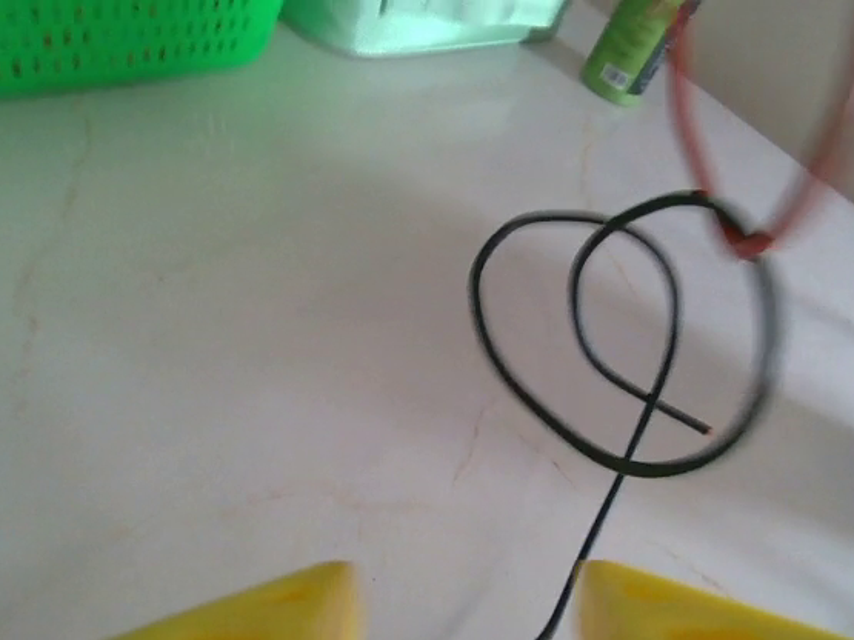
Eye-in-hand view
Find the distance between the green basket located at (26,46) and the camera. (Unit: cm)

21.9

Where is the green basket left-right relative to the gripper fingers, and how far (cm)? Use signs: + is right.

-16.0

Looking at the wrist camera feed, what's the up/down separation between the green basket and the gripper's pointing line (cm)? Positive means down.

-8.3

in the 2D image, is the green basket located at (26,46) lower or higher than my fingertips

higher

